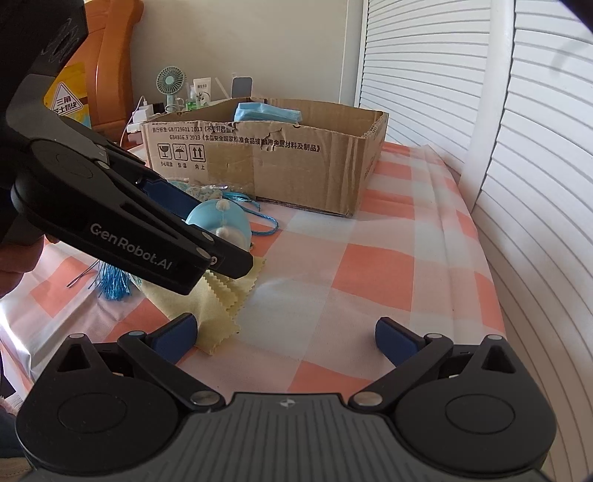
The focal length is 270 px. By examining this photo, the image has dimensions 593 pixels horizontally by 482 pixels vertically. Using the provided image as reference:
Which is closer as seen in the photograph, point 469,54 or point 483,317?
point 483,317

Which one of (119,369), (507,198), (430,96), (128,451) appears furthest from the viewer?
(430,96)

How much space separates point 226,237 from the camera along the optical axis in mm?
165

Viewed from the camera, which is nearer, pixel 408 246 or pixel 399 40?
pixel 408 246

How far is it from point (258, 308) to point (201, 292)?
1.57 inches

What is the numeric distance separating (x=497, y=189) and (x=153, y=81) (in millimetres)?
1175

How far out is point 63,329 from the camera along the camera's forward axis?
136mm

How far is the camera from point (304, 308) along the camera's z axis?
0.545ft

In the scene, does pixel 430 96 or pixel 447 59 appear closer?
pixel 447 59

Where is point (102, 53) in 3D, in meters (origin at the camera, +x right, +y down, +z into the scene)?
(-0.659, -0.711, 0.615)

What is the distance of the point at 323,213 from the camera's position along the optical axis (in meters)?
0.257

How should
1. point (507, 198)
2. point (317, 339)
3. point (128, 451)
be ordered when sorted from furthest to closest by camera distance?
point (507, 198)
point (317, 339)
point (128, 451)

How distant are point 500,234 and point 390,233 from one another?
19.9 cm

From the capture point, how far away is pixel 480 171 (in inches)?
12.34

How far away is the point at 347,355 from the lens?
139 millimetres

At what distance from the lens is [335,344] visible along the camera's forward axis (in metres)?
0.145

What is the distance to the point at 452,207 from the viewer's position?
0.276 metres

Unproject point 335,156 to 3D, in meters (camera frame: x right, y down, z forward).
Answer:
(0.040, -0.079, 0.215)

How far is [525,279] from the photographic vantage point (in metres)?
0.239

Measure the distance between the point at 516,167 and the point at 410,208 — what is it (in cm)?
16.7

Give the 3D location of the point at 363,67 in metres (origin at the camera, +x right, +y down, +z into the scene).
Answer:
(0.282, -0.694, 0.837)

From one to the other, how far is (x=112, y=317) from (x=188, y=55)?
108.3 centimetres

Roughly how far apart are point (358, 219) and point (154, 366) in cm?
21.9
